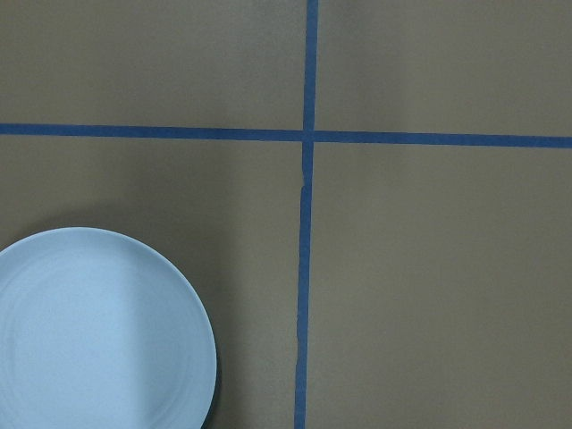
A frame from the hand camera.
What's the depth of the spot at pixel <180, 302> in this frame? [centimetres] The depth is 36.1 centimetres.
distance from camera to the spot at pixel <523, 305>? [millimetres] Its depth is about 374 millimetres.
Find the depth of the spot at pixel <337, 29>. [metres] It's about 0.359 metres away.
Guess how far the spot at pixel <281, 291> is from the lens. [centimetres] That's 37.2 centimetres.
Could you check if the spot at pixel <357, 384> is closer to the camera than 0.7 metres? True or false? True.
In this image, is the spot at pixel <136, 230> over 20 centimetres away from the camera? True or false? True.
